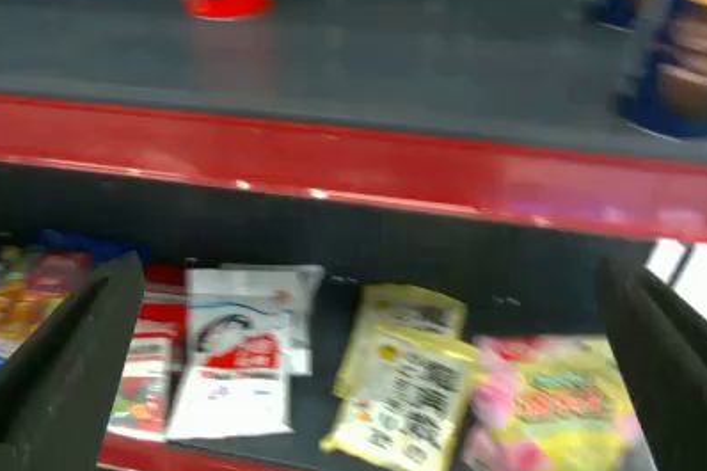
Give me the width of the yellow candy bag at column 402, row 409, please. Report lengths in m. Roughly is fine.
0.13 m
